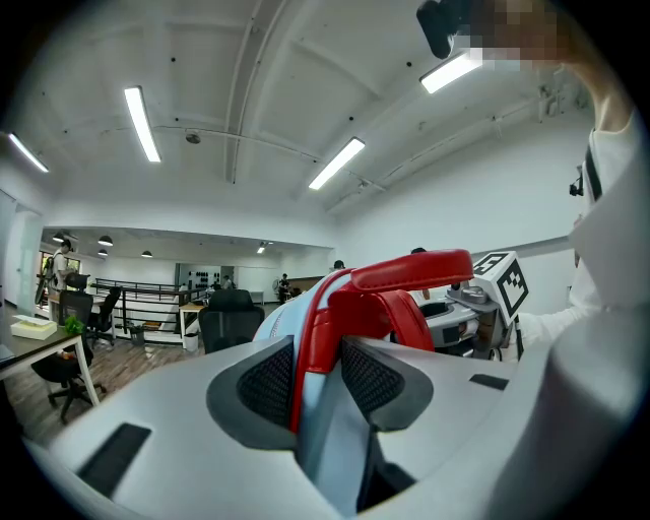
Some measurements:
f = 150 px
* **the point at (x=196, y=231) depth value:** 246.9 centimetres
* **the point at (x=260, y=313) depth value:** 118.2 centimetres
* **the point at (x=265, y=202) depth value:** 327.9 centimetres
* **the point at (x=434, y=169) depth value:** 211.8 centimetres
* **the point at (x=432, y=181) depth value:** 218.5 centimetres
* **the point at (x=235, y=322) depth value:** 107.5 centimetres
